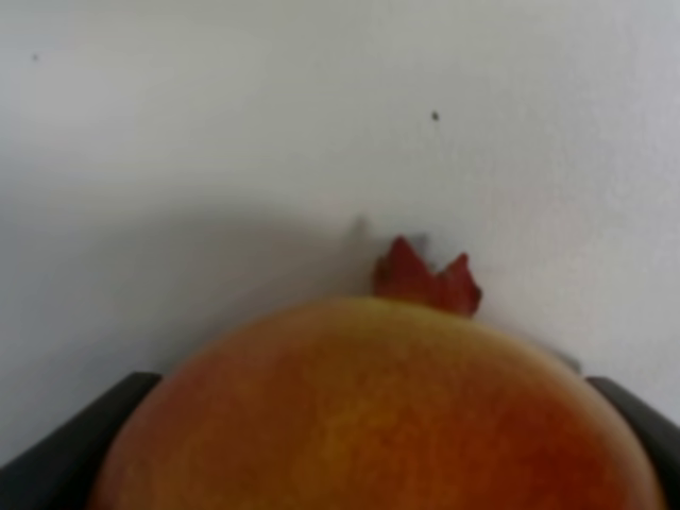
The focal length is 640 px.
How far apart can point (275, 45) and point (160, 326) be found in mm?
48

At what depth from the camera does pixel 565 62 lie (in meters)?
0.090

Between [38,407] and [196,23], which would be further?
[38,407]

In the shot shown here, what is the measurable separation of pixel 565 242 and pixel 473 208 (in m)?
0.016

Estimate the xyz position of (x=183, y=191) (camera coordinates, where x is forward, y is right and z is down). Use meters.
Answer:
(0.096, -0.024, -0.010)

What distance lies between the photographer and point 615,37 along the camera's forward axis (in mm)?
89

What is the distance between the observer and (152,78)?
0.088 m

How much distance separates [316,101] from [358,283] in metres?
0.029

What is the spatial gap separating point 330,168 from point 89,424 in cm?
5.3

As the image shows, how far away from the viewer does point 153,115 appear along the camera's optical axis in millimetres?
90

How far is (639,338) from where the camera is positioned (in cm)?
10.8

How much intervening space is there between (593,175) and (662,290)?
0.94 inches

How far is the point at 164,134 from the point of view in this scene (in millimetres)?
92

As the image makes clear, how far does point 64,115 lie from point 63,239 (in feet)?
0.062

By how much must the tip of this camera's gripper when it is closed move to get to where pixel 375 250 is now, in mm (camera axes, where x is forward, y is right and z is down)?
(-24, 1, -31)

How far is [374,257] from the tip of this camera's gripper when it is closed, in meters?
0.038

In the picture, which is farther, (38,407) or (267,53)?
(38,407)

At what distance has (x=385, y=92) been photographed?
0.090 meters

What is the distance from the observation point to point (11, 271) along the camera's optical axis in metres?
0.099

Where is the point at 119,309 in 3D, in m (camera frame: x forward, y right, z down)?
(0.103, -0.036, 0.008)

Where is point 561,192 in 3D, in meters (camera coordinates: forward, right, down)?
(0.097, 0.032, -0.010)

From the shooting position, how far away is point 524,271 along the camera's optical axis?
0.334 ft

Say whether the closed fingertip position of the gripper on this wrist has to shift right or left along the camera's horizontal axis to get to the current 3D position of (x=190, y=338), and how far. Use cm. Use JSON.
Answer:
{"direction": "left", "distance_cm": 2.9}
